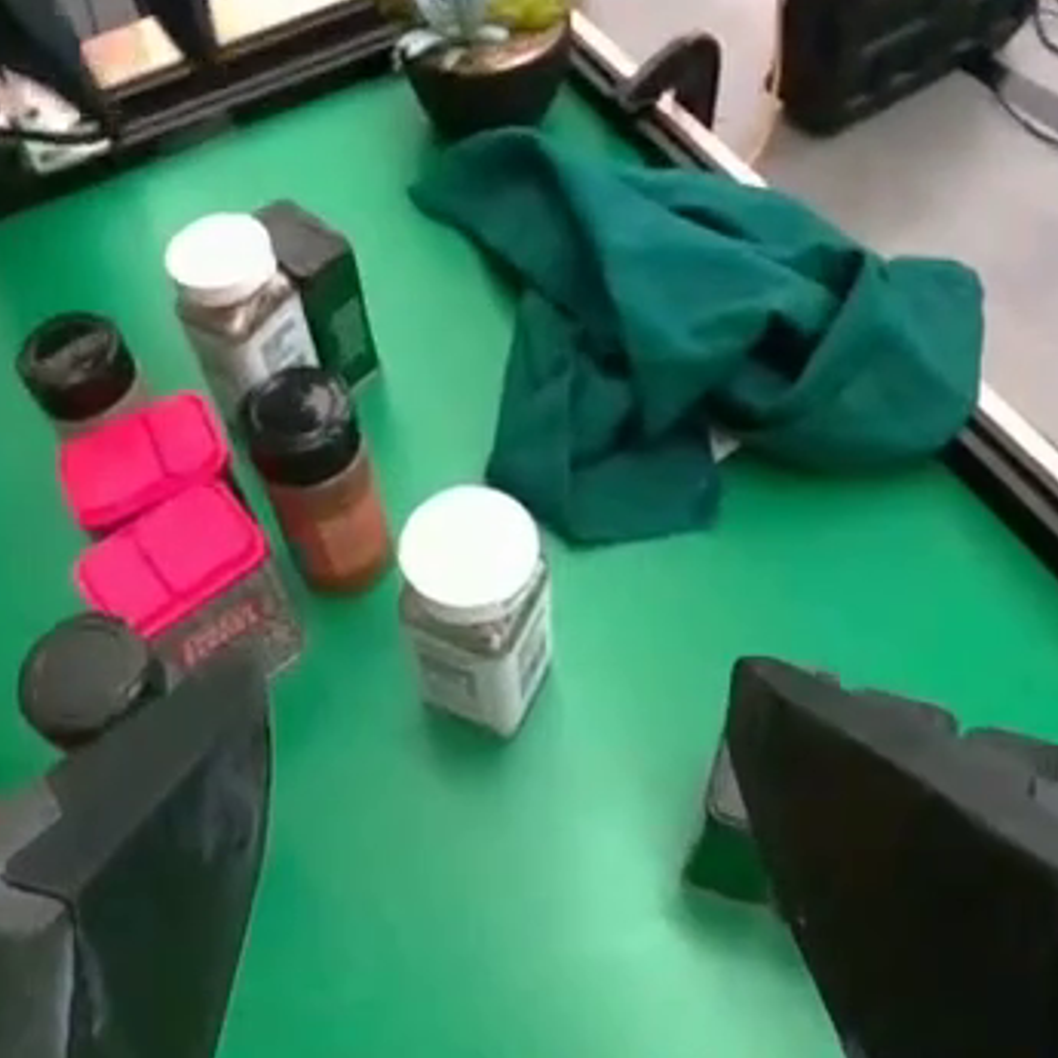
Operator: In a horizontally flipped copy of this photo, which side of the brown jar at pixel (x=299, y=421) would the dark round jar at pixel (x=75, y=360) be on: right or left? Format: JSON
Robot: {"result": "right"}
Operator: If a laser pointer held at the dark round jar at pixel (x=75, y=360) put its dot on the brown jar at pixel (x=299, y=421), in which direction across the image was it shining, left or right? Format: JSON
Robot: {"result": "right"}
